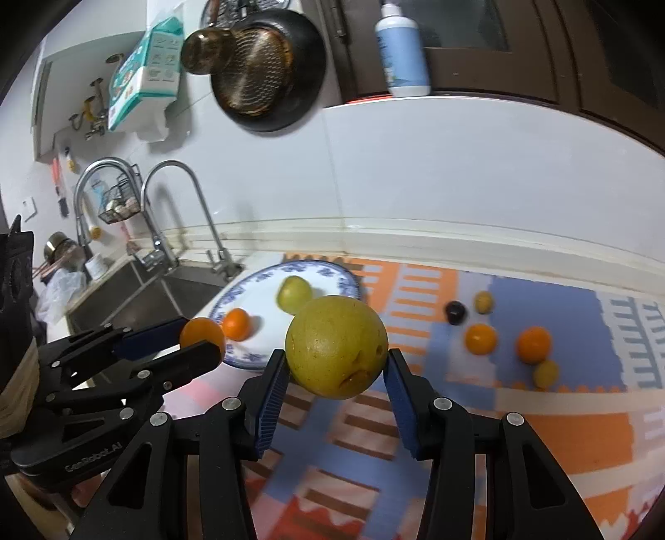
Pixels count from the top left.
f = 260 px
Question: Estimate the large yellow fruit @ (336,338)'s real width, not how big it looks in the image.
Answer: Around 46 millimetres, I'd say.

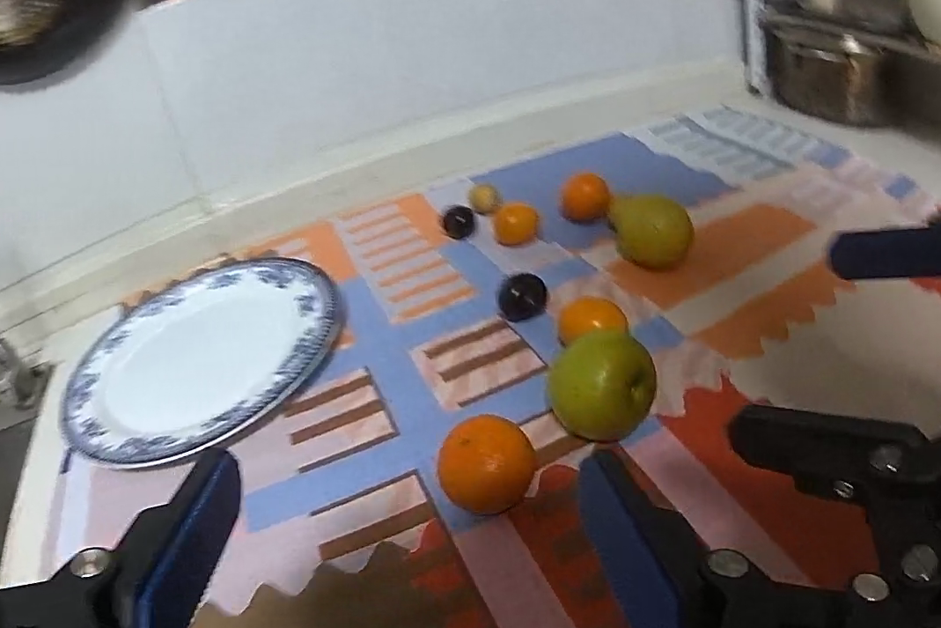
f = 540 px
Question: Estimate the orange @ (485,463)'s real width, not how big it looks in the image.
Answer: Around 40 millimetres, I'd say.

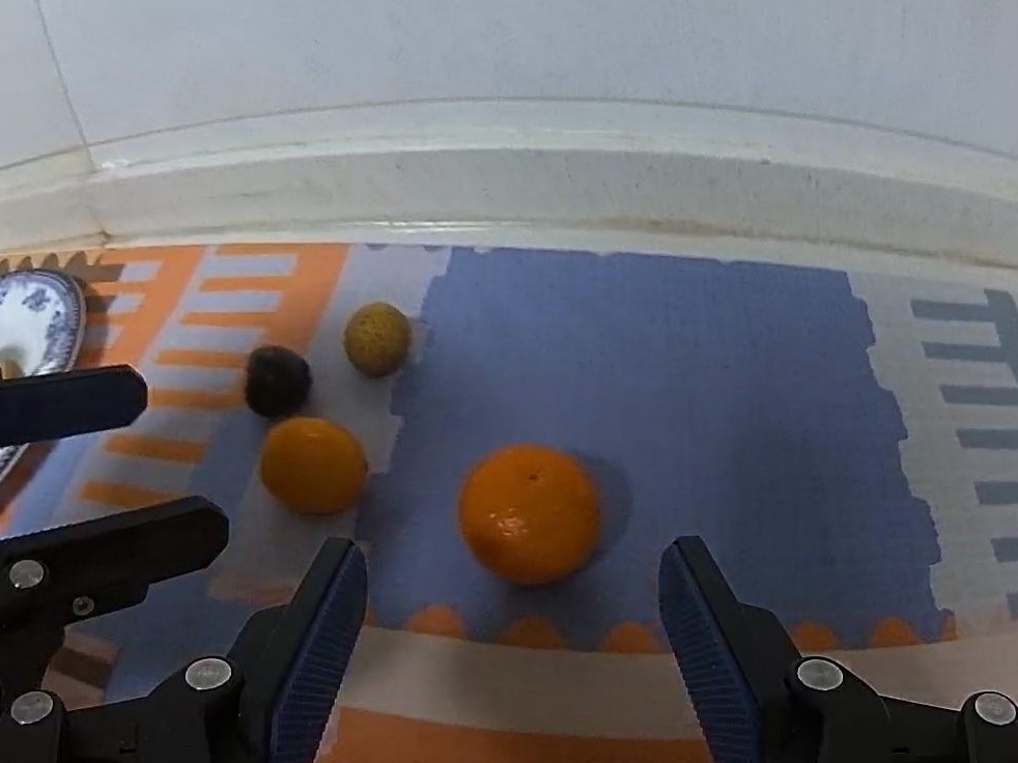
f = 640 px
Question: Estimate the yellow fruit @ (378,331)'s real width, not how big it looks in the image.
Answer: Around 26 millimetres, I'd say.

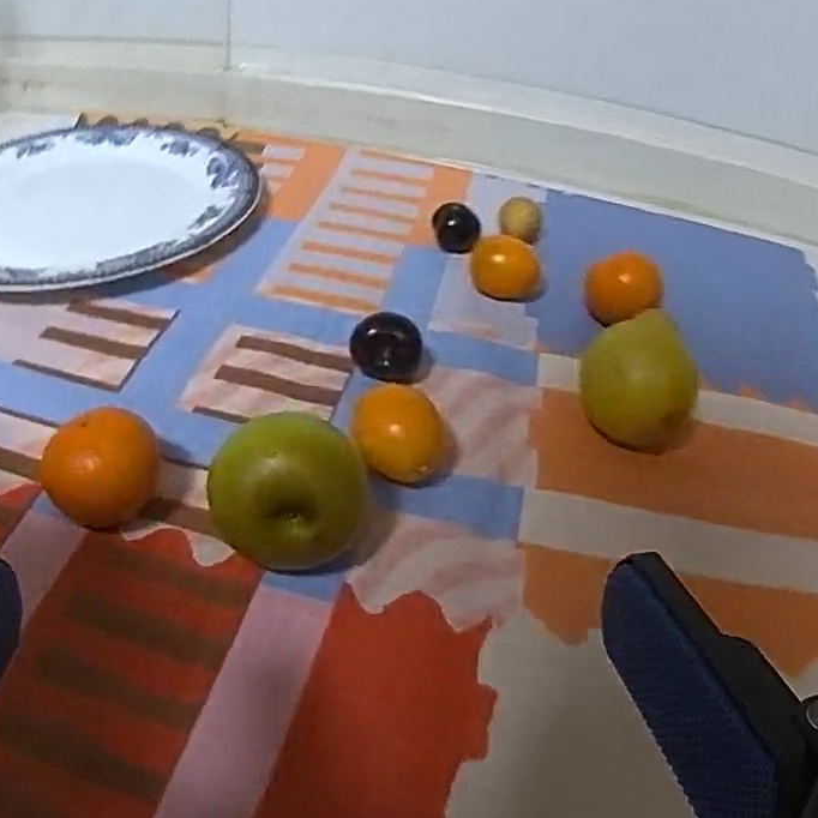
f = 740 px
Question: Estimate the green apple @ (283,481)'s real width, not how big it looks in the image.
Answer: Around 48 millimetres, I'd say.

